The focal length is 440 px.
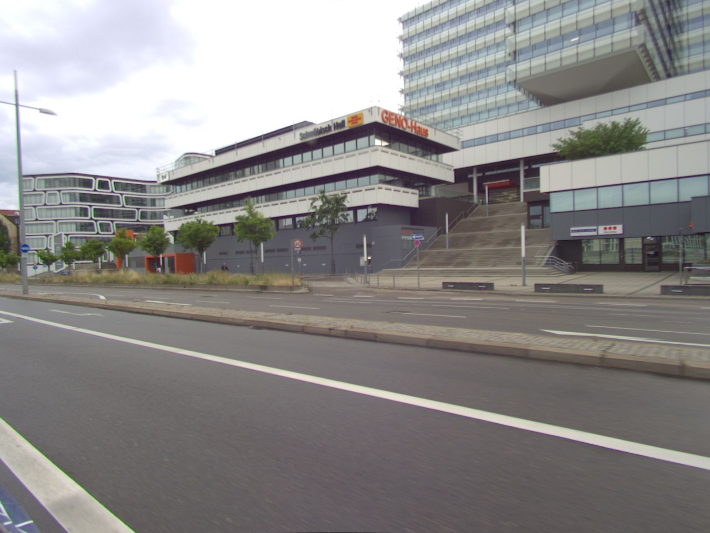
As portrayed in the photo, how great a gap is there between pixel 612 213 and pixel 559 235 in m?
4.33

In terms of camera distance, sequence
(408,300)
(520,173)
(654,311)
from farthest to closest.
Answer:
(520,173) > (408,300) > (654,311)

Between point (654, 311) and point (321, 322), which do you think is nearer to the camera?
point (321, 322)

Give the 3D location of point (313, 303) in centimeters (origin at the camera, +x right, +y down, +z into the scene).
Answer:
(-172, 147, 1836)

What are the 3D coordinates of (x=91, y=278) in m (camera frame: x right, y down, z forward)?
(-31.07, 1.36, 51.03)

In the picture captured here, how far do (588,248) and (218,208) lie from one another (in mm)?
50829

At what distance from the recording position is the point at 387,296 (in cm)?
2290

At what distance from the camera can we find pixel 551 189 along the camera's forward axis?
129ft

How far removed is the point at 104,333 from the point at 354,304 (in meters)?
9.86

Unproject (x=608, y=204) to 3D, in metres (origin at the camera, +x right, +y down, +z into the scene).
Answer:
(20.86, -4.97, 37.32)

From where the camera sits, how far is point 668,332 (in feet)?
30.9

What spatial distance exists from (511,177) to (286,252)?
117 feet

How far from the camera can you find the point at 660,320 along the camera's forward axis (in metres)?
11.6

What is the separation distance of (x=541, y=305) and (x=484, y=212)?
44640 millimetres

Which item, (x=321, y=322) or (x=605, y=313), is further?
(x=605, y=313)

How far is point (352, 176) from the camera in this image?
2202 inches

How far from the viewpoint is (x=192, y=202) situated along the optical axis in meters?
73.0

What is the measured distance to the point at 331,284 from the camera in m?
33.3

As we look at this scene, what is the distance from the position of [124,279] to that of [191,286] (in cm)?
1445

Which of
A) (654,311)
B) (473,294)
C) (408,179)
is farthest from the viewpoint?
(408,179)

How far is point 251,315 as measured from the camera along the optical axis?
38.7ft

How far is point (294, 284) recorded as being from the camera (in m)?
28.6

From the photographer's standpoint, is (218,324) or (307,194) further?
(307,194)
